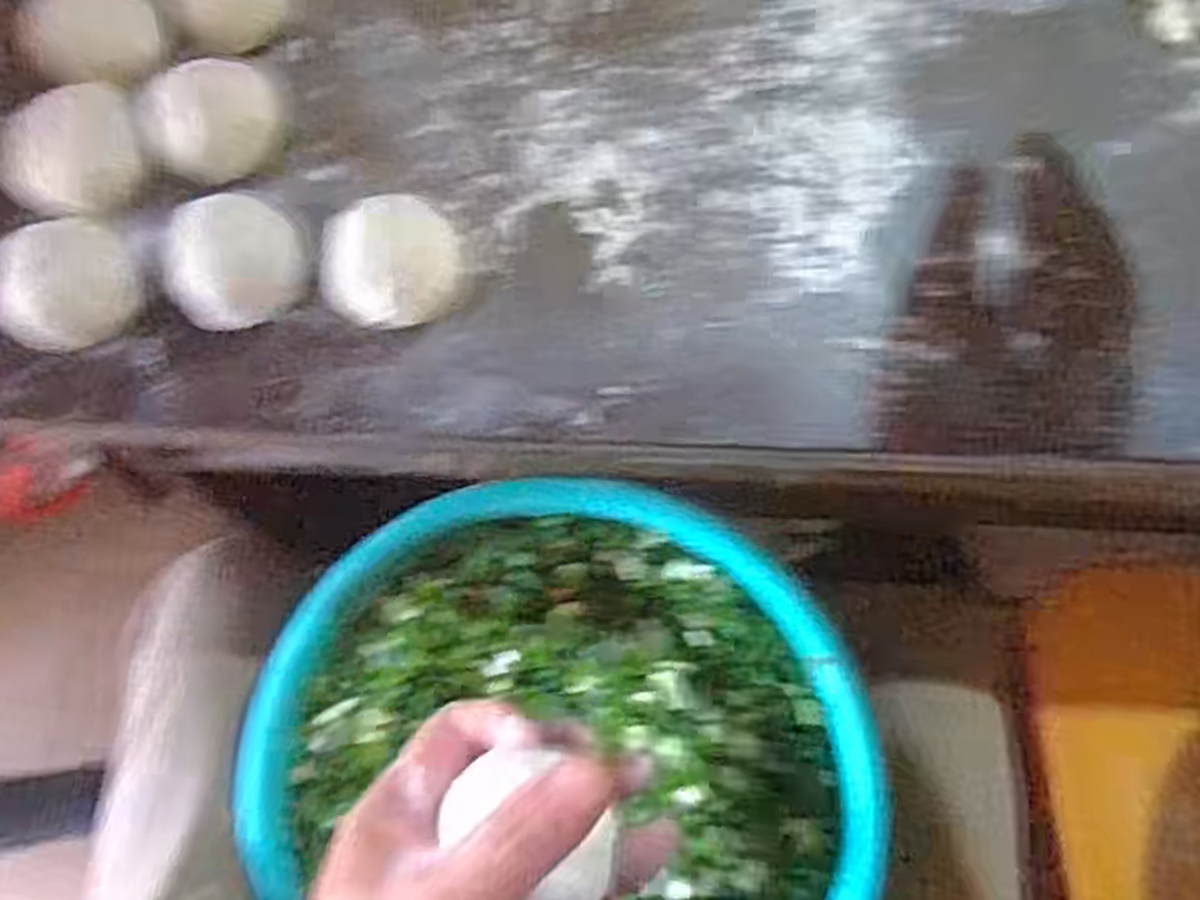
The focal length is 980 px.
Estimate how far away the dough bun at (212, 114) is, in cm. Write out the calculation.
Edge pixels: (138, 122), (288, 122)
Actual size ≈ 6.0 cm
Size in pixels = 288 - 138 = 150 px
Depth = focal length × actual size / size in pixels = 980 × 6.0 / 150 = 39.2 cm
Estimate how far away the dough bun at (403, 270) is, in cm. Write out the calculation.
Edge pixels: (320, 262), (468, 262)
Actual size ≈ 5.7 cm
Size in pixels = 468 - 320 = 148 px
Depth = focal length × actual size / size in pixels = 980 × 5.7 / 148 = 37.7 cm
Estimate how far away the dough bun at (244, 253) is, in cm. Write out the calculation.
Edge pixels: (159, 263), (311, 263)
Actual size ≈ 5.8 cm
Size in pixels = 311 - 159 = 152 px
Depth = focal length × actual size / size in pixels = 980 × 5.8 / 152 = 37.4 cm
